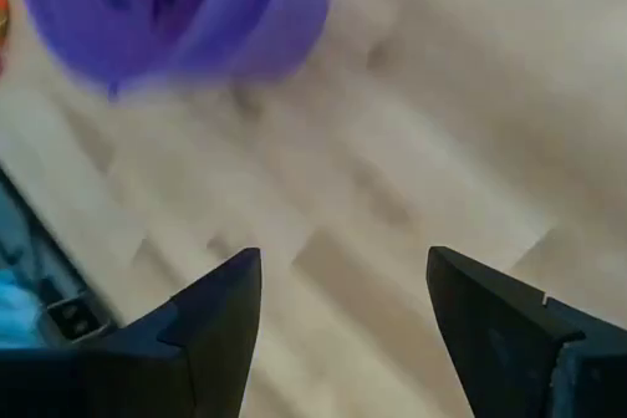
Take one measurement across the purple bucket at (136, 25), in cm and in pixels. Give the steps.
Physical span ≈ 15.6 cm
Opposite edges: (39, 29), (320, 29)
Span in the image = 320 − 39 = 281 px
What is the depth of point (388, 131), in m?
0.25
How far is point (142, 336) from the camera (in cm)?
6.1
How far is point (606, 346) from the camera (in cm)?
5.8
